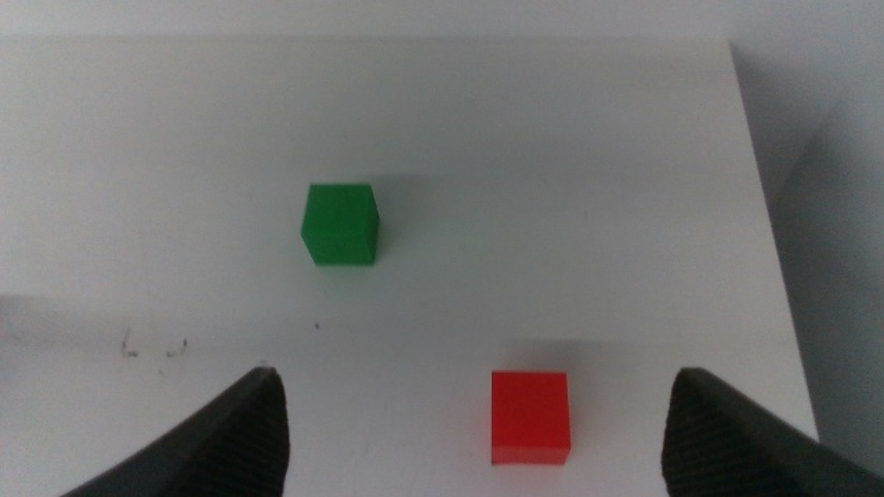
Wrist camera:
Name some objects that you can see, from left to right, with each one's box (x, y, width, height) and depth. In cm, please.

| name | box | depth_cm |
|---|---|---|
| green cube | [301, 184, 79, 81] | 46.4 |
| red cube | [492, 371, 78, 94] | 40.3 |

